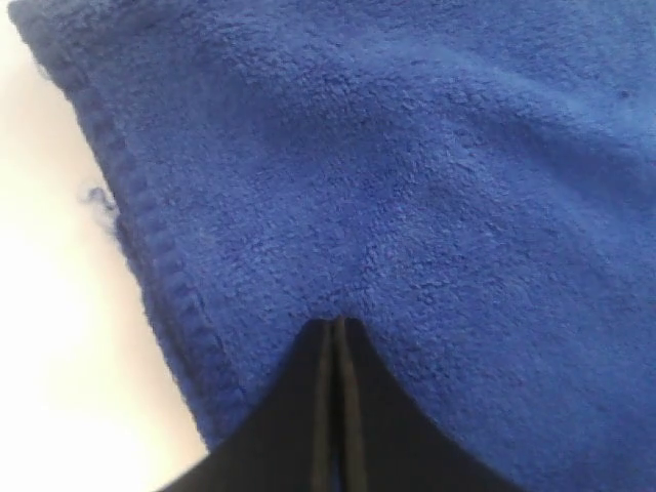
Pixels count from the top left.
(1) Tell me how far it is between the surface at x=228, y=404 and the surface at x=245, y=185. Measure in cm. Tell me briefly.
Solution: Roughly 5.1 cm.
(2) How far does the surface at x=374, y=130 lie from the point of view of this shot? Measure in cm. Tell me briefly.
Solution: Close to 12.4 cm.
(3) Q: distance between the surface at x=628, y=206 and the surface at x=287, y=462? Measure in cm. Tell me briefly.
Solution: Looks like 11.6 cm.
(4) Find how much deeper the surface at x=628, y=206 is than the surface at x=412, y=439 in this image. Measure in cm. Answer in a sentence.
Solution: It's 6.5 cm deeper.
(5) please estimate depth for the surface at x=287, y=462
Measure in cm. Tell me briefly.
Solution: Estimated at 6.5 cm.
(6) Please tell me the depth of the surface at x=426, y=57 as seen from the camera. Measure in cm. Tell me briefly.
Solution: Somewhere near 12.7 cm.
